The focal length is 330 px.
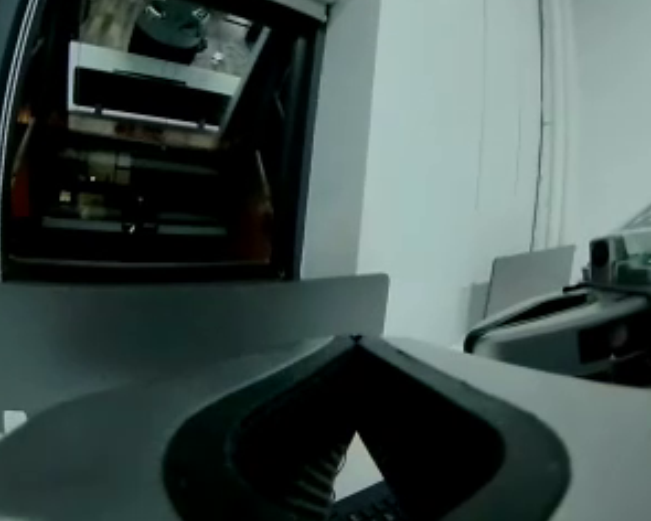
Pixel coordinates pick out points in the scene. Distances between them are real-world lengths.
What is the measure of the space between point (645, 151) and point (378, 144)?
4.584ft

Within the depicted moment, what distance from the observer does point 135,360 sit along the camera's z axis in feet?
1.576

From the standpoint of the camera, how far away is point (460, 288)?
3.462 ft

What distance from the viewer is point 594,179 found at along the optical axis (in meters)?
1.297

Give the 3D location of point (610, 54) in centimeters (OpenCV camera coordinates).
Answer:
(142.2, -94.7, 108.8)

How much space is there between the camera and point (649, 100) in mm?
999

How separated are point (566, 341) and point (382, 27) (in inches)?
30.07

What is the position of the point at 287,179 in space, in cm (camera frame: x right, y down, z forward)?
(-10.9, -22.4, 91.8)

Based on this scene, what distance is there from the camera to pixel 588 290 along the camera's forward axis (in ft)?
0.682

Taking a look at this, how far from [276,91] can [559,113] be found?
1.294 m

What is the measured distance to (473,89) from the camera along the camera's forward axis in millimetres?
902

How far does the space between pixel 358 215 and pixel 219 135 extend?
3.137 ft

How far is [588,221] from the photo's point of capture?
135.3cm

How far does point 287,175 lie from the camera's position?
91.6cm

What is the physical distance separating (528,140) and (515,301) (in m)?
0.703

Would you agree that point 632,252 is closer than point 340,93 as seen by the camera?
Yes

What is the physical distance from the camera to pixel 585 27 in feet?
3.756

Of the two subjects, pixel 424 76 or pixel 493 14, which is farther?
pixel 493 14

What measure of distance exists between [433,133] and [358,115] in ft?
0.794

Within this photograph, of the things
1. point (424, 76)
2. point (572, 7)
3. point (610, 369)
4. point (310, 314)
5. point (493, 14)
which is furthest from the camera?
point (572, 7)

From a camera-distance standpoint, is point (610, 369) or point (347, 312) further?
point (347, 312)

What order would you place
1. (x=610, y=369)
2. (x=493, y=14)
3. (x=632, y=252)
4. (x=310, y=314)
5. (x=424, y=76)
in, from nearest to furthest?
(x=610, y=369) < (x=632, y=252) < (x=310, y=314) < (x=424, y=76) < (x=493, y=14)

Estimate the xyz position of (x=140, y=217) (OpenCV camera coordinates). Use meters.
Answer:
(-0.680, -0.133, 1.151)
